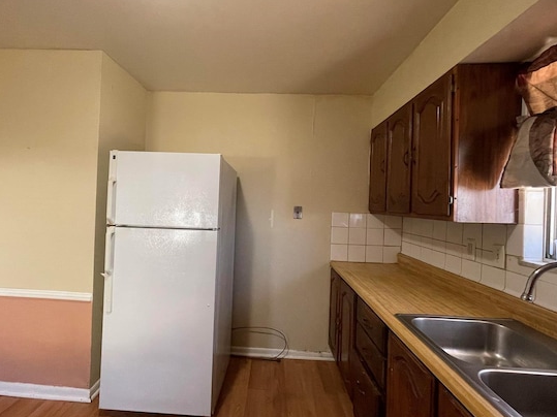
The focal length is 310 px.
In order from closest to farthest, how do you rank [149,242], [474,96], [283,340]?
[474,96] < [149,242] < [283,340]

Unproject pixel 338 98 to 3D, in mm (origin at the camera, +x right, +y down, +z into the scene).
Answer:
(545, -1017, 2882)

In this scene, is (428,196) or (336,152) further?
(336,152)

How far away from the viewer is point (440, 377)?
101 cm

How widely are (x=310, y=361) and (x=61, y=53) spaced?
3.16 meters

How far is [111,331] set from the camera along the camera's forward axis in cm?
189

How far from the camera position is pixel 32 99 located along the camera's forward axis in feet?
6.86

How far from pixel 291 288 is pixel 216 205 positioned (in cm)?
131

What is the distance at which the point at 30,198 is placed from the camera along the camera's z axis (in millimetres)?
2085

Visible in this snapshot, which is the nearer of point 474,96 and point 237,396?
point 474,96

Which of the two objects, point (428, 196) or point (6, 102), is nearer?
point (428, 196)

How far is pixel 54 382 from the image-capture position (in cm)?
209

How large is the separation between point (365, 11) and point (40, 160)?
2.29 metres

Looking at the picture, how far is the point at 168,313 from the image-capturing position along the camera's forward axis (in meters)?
1.89

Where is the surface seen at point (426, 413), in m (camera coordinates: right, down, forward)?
(0.50, 0.70, 1.10)

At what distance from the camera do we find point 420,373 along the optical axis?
115 cm

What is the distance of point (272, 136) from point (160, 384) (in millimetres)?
2116

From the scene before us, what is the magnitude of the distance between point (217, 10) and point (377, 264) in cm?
228

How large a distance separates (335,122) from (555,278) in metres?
1.98

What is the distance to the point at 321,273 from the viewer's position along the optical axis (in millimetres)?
2865

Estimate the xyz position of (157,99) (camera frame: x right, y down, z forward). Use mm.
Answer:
(-1151, -1034, 2855)

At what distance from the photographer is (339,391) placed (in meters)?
2.38

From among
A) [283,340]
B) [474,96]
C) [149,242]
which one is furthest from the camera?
[283,340]
